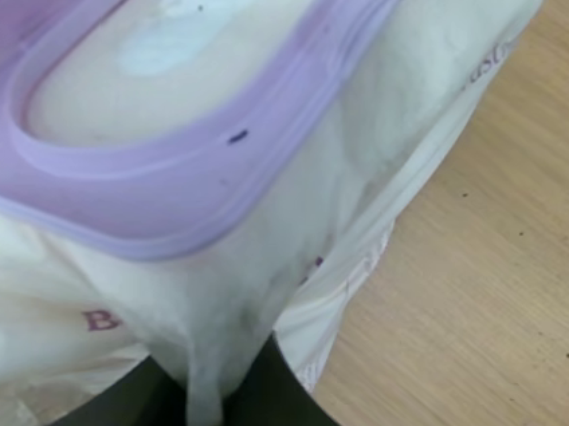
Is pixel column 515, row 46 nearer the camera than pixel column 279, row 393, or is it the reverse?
pixel column 279, row 393
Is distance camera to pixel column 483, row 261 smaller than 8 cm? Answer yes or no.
No.
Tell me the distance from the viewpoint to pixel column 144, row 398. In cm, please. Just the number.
9.1
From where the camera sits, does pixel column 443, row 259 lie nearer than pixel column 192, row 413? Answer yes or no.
No.
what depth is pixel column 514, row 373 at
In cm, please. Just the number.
15.5
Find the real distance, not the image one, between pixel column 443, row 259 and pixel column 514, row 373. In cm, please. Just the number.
4.1
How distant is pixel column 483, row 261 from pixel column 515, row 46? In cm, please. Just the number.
10.8
